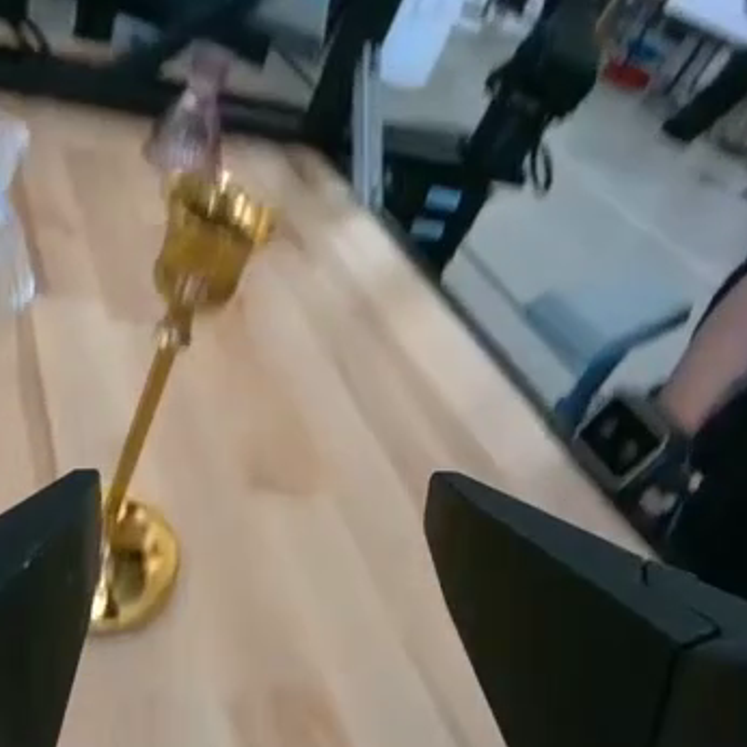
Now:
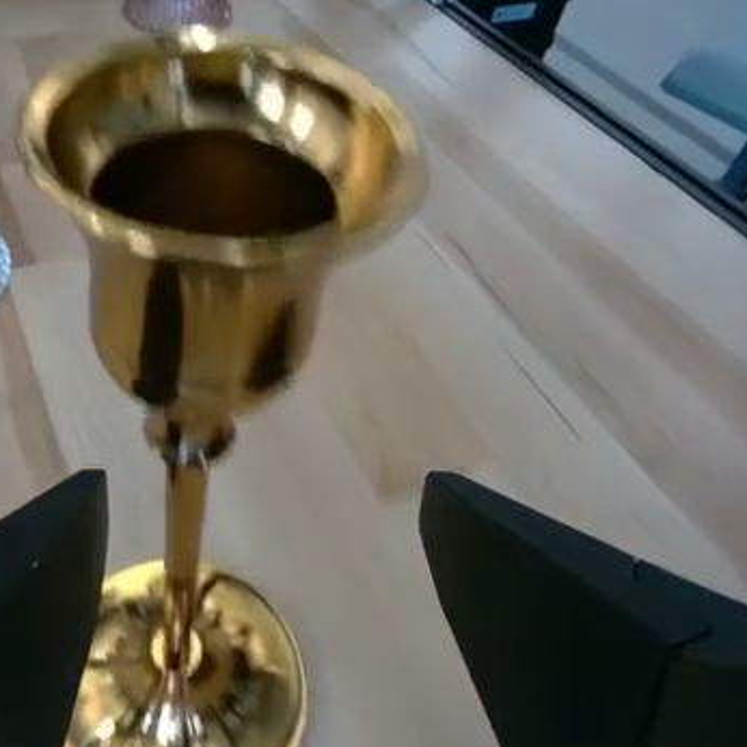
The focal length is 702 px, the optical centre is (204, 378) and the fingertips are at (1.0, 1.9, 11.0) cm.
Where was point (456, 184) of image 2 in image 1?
[355, 335]
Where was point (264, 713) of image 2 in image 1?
[148, 580]
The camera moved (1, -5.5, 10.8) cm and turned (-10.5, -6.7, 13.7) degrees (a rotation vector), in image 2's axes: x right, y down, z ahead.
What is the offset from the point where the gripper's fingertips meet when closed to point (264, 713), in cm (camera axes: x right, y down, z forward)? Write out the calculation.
Match in image 1: (148, 580)
Lens distortion: small
Corrected for the turn = (148, 580) rotated by (10.5, 6.7, -13.7) degrees = (263, 445)
Parallax in y = 445 - 713 = -268 px
Pixels from centre = 445 - 378 = 67 px
Depth = (focal length * move down - pixels from centre * move ahead) / parallax = (702 * (-5.5) - 67 * 10.8) / (-268) = (-3861 - 723.6) / (-268) = -4584.6 / (-268) = 17.1 cm
Right of the camera = (x - centre x) * depth / focal length = (264 - 204) * 17.1 / 702 = 1.5 cm
Down from the camera = (y - centre y) * depth / focal length = (713 - 378) * 17.1 / 702 = 8.2 cm
From the fingertips = (right, down, depth) - fingertips = (1.5, 8.2, 17.1) - (1.0, 1.9, 11.0) = (0.5, 6.3, 6.1) cm
Is that point where the fingertips would close? no
